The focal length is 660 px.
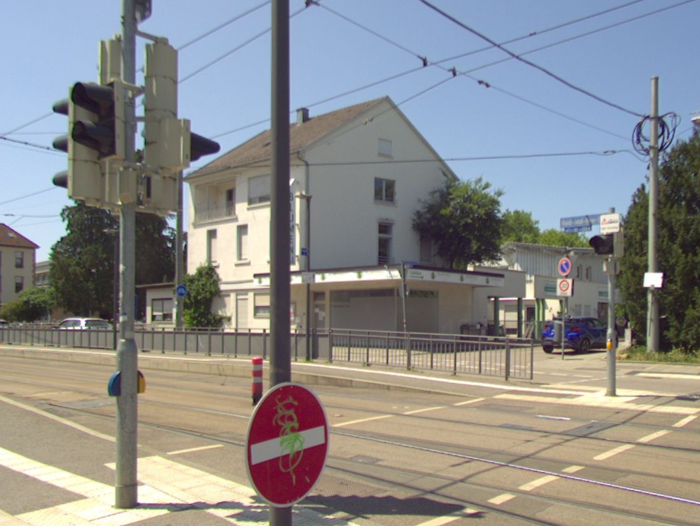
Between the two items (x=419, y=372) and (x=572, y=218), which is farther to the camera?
(x=419, y=372)

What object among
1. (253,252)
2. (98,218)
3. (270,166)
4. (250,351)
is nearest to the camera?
(270,166)

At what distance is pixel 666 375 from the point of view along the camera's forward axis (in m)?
17.9

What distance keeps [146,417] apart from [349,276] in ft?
66.0

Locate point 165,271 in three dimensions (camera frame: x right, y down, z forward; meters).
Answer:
(-16.53, 0.78, 60.47)

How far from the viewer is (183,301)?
4126cm

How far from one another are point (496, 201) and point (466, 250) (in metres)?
3.41

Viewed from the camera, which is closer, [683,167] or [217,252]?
[683,167]

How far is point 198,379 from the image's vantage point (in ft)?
55.3

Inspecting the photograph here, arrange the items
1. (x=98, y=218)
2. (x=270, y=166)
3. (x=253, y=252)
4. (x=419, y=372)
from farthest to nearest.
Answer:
(x=98, y=218)
(x=253, y=252)
(x=419, y=372)
(x=270, y=166)

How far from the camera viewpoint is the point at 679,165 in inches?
877

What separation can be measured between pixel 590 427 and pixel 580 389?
452 cm

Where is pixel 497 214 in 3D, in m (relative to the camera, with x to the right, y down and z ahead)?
(8.95, -2.85, 40.28)

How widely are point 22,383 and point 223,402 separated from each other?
7.09 meters

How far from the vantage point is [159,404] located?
1190 centimetres

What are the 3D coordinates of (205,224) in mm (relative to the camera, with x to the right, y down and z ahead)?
(-8956, -2257, 41638)

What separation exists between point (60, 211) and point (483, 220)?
3909cm

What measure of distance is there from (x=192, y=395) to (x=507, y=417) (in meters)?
6.43

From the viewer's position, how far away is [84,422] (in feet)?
31.7

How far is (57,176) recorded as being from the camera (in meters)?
4.94

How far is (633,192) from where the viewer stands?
23260 millimetres

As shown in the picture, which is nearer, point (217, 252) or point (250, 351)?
point (250, 351)

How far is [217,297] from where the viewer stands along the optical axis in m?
40.5
